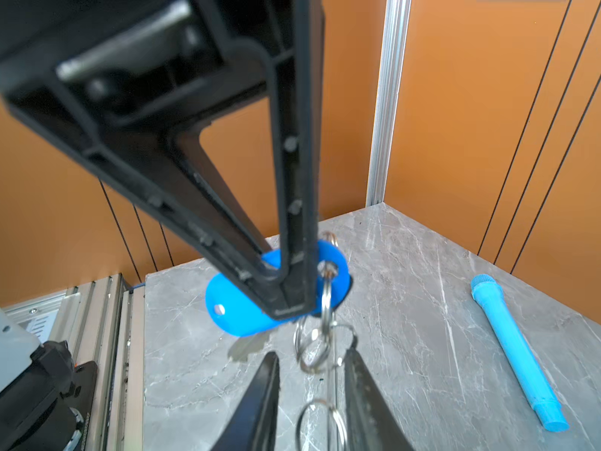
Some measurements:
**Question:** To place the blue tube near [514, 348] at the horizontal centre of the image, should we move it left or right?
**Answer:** left

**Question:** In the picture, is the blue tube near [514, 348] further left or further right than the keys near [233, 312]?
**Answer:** right

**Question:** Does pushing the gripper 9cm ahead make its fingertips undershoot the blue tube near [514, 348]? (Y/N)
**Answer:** Y

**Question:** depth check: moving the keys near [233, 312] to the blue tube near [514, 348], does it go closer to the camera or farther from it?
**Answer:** farther

